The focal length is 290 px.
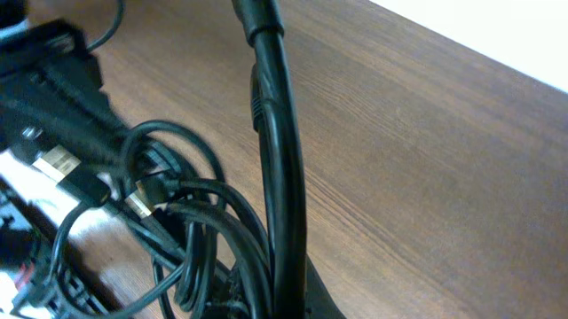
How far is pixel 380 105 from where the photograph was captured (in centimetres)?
52.5

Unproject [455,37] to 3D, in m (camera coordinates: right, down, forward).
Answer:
(0.339, -0.237, 0.555)

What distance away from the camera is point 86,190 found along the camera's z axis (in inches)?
6.72

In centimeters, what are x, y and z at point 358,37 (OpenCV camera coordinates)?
(15.5, -24.6, 58.1)

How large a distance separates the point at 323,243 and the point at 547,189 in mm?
364

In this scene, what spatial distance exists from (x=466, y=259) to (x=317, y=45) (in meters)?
0.458

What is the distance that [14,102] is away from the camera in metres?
0.143

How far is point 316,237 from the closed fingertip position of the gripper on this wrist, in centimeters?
37.5

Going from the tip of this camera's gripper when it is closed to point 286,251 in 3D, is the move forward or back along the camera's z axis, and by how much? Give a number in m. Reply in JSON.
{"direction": "back", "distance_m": 0.027}

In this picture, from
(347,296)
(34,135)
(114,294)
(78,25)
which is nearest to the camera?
(34,135)

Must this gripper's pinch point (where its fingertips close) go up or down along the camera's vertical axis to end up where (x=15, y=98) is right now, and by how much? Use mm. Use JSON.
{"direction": "up", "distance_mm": 65}

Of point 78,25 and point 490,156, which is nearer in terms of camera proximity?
point 490,156

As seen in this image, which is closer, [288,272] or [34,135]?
[288,272]

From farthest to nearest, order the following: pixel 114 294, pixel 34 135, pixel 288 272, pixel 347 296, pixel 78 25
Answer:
pixel 78 25 > pixel 114 294 > pixel 347 296 > pixel 34 135 > pixel 288 272

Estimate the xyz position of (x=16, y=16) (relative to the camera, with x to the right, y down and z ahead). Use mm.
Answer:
(-135, -73, 146)

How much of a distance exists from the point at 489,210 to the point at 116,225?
1.999 ft

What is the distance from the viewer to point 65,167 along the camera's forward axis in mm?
170

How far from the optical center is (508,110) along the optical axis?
50.1 cm

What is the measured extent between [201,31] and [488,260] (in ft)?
2.210

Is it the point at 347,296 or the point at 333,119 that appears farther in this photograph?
the point at 333,119

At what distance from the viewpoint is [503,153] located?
476mm

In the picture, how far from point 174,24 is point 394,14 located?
0.473 metres

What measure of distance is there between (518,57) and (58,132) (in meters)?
0.669

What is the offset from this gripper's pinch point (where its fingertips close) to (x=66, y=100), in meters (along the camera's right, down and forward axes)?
(-0.118, -0.067, 0.062)

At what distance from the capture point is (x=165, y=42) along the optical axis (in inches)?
24.32

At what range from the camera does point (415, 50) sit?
55.8 cm

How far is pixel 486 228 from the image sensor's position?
438 mm
